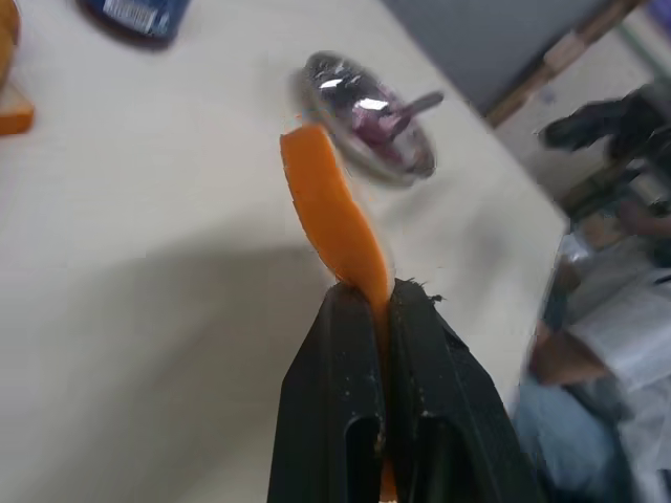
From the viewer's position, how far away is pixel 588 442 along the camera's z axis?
804 mm

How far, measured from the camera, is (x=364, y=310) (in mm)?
76

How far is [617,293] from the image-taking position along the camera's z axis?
0.80 meters

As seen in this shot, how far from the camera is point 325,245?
0.09 metres

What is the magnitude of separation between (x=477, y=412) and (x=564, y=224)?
701 mm

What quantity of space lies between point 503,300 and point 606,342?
515mm

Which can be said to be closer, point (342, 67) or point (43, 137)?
point (43, 137)

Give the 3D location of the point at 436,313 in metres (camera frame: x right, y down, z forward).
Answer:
(0.019, 0.011, 0.077)

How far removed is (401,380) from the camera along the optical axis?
0.219ft

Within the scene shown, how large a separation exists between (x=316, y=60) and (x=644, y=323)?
73.1cm

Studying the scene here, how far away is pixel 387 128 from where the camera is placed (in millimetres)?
388

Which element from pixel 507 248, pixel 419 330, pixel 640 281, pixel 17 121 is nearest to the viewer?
pixel 419 330

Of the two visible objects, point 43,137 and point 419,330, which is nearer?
point 419,330

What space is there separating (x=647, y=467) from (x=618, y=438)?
0.06m

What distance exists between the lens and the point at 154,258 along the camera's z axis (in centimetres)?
17.2

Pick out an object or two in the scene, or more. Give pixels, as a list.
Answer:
- spoon (424, 103)

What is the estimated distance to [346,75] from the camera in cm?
36.8

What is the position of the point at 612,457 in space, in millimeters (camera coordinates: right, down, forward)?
(547, 404, 806)
